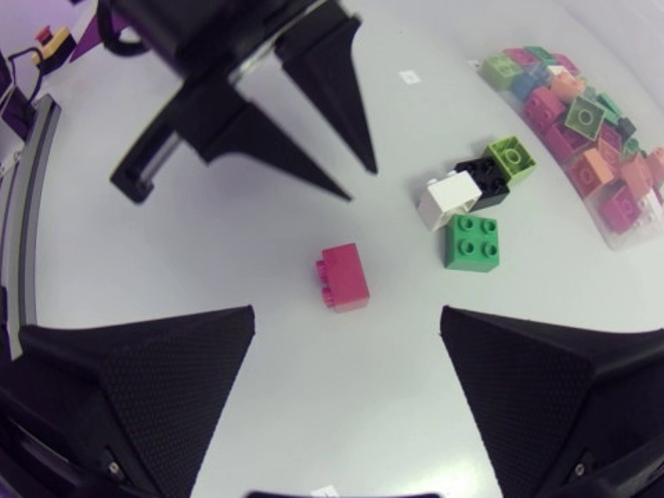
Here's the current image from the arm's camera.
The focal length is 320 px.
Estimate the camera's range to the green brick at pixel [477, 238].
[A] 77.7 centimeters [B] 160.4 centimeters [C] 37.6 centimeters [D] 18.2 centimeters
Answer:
[D] 18.2 centimeters
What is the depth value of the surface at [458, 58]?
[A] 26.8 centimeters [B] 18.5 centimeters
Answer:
[A] 26.8 centimeters
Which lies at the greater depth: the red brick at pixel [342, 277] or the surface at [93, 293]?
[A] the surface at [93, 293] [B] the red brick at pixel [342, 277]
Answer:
[A] the surface at [93, 293]
